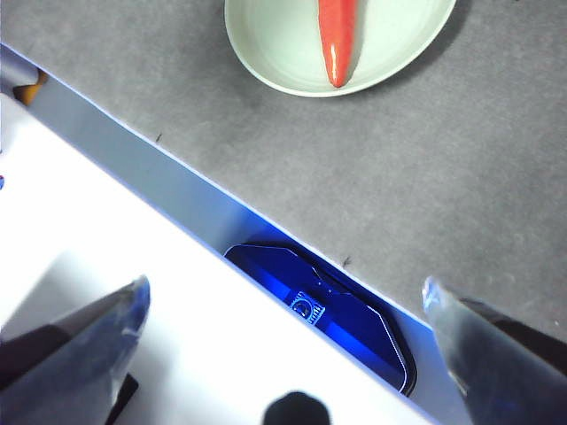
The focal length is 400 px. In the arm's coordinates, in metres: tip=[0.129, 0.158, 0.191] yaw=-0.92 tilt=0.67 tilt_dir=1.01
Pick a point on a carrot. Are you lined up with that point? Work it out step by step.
Carrot: pixel (337, 13)
Where the gripper would land if it went straight down: (352, 303)
Error right in the picture ≈ -0.001 m
Error up in the picture ≈ 0.226 m
Picture right, in the arm's axes = (cos(yaw), sin(yaw)) = (cos(-0.92), sin(-0.92)) = (0.606, -0.796)
Picture up, in the arm's axes = (-sin(yaw), cos(yaw)) = (0.796, 0.606)
Move = error right × picture right + error up × picture up = -0.001 × (0.606, -0.796) + 0.226 × (0.796, 0.606) = (0.179, 0.138) m
Target = tip + move = (0.129, 0.158) + (0.179, 0.138) = (0.308, 0.296) m
Length of the move = √(0.179² + 0.138²) = 0.226 m
Lined up (within 0.02 m)? 0.226 ≥ 0.02, so no
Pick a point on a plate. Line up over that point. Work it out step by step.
Plate: pixel (275, 37)
Where the gripper would land if it went straight down: (352, 303)
Error right in the picture ≈ -0.065 m
Error up in the picture ≈ 0.240 m
Picture right, in the arm's axes = (cos(yaw), sin(yaw)) = (cos(-0.92), sin(-0.92)) = (0.606, -0.796)
Picture up, in the arm's axes = (-sin(yaw), cos(yaw)) = (0.796, 0.606)
Move = error right × picture right + error up × picture up = -0.065 × (0.606, -0.796) + 0.240 × (0.796, 0.606) = (0.152, 0.197) m
Target = tip + move = (0.129, 0.158) + (0.152, 0.197) = (0.281, 0.355) m
Length of the move = √(0.152² + 0.197²) = 0.249 m
Lined up to begin with (within 0.02 m)? 0.249 ≥ 0.02, so no
